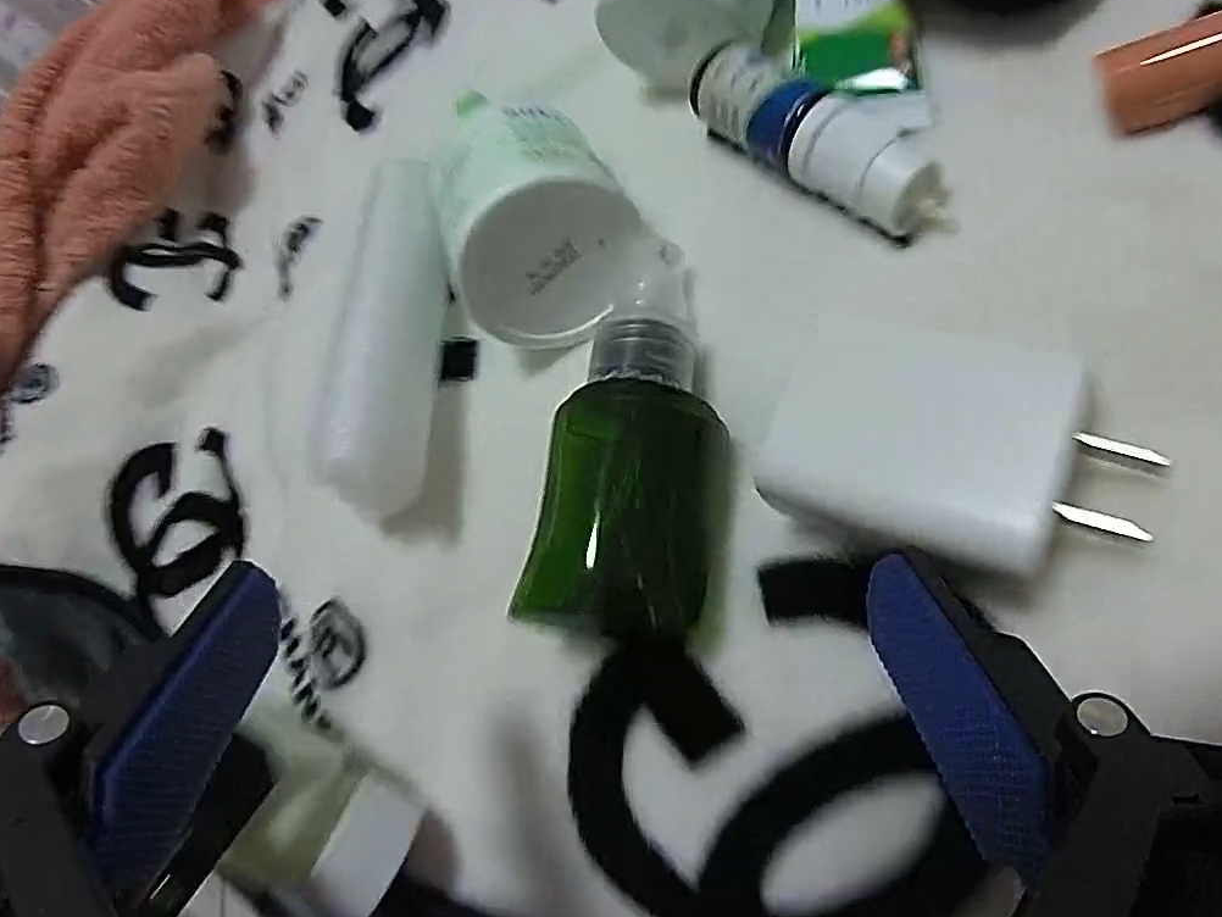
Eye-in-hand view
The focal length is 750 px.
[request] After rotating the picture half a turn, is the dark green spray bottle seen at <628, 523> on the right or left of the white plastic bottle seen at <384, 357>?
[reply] left
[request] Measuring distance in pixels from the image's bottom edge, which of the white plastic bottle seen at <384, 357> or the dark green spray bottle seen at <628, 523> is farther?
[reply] the white plastic bottle
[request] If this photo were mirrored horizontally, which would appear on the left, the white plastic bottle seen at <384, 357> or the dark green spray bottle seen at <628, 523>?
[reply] the dark green spray bottle
